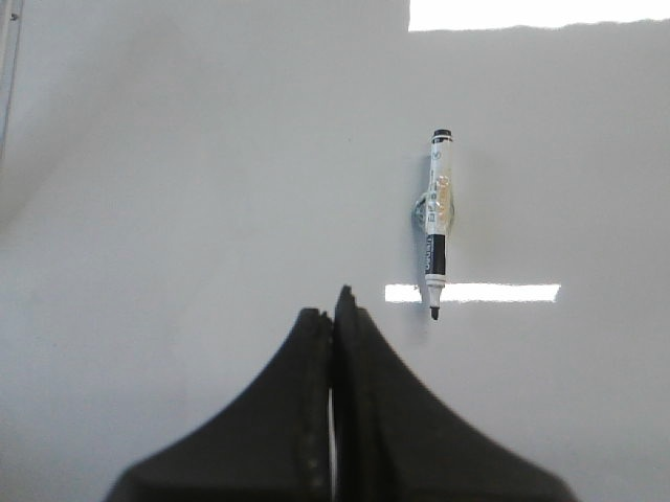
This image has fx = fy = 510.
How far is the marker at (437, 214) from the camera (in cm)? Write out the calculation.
True size ~ 13.5 cm
Opposite edges: (433, 318), (441, 130)
Apparent size = sqrt((441 - 433)**2 + (318 - 130)**2) = 188 px
Distance from the camera = focal length * true size / apparent size = 510 * 13.5 / 188 = 36.6 cm
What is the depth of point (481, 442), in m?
0.069
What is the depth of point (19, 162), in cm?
39.6
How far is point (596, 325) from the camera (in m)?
0.363
